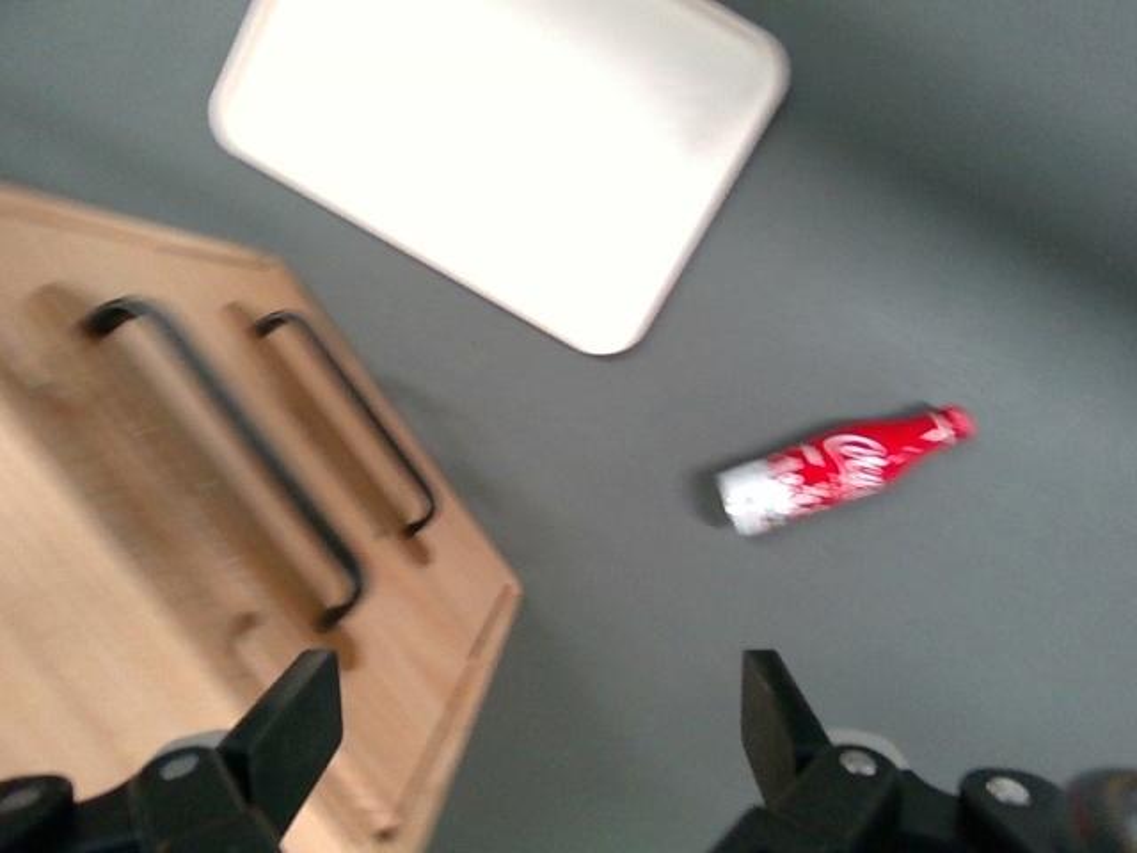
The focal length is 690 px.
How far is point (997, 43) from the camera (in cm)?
50.6
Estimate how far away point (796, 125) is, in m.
0.52
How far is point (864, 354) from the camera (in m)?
0.54
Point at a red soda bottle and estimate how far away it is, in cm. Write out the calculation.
Position in the image: (842, 466)
Opposite edges: (726, 506), (970, 420)
Size in pixels = sqrt((970 - 726)^2 + (506 - 420)^2) = 259 px
Real size: about 19.7 cm
Distance = focal length * real size / size in pixels = 690 * 19.7 / 259 = 52.5 cm
